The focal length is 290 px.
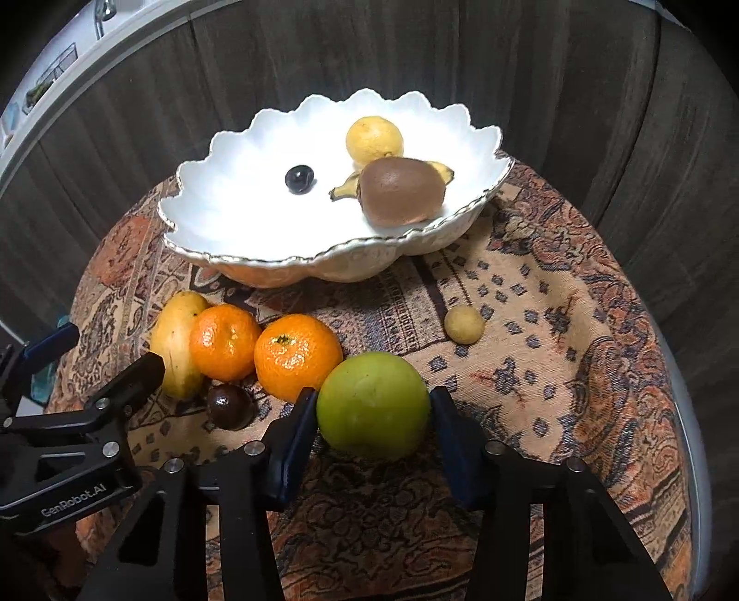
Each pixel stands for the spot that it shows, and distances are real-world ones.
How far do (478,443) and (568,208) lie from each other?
0.232 m

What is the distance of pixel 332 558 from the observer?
105 mm

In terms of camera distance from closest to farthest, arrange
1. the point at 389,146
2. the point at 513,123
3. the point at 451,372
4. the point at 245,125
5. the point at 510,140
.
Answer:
1. the point at 451,372
2. the point at 389,146
3. the point at 513,123
4. the point at 510,140
5. the point at 245,125

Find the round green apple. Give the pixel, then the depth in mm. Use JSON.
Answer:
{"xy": [373, 404], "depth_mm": 99}

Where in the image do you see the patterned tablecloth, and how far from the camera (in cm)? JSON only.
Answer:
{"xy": [545, 369], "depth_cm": 14.6}

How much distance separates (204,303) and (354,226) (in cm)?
12.7

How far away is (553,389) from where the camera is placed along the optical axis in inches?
5.49

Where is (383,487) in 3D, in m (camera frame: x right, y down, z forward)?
(0.005, 0.085, 0.124)

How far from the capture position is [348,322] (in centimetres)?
17.7

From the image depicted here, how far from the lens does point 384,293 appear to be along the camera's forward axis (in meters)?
0.186

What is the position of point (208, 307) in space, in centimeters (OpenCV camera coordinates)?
(-11.3, -0.7, 17.2)

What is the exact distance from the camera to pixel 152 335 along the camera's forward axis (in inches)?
5.93

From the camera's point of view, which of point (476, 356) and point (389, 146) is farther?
point (389, 146)

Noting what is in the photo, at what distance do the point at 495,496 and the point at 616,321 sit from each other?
0.178m

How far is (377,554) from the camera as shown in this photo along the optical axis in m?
0.105

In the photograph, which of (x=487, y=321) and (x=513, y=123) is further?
(x=513, y=123)

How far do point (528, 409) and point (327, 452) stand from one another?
0.368ft

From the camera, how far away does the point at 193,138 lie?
14.27 inches

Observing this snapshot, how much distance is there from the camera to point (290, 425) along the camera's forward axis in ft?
0.294
